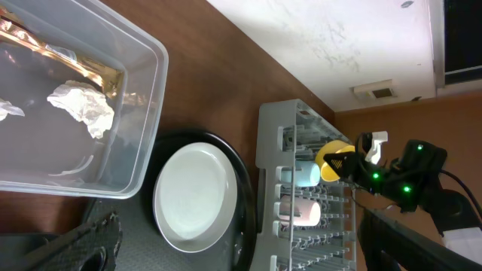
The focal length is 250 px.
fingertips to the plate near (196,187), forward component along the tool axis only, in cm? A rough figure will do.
29 centimetres
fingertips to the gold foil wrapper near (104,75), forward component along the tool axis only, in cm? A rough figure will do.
24 centimetres
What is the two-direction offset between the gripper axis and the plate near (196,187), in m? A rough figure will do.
0.08 metres left, 0.21 metres down
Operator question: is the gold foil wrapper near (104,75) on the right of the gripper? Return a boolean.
False
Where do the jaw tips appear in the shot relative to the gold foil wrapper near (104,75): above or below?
Below
